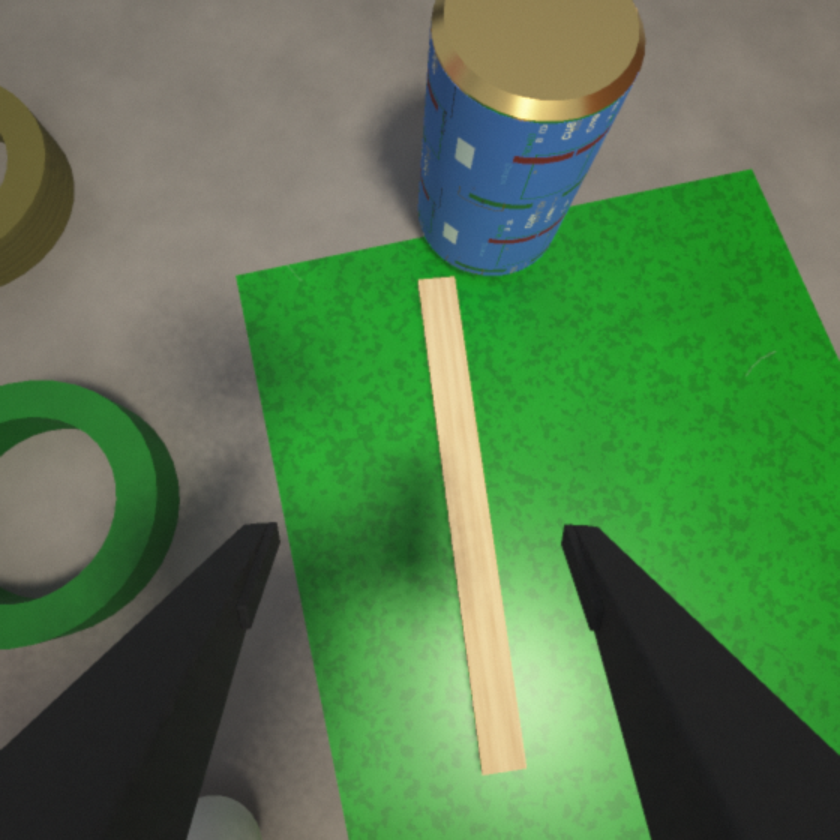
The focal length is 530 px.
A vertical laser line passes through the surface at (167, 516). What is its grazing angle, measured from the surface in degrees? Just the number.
0

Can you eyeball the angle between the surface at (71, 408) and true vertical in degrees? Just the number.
90

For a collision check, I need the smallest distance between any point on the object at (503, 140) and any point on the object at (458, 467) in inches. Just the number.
0.2

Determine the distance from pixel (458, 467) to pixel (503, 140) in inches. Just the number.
5.4

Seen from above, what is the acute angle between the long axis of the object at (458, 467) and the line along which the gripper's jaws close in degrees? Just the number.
83

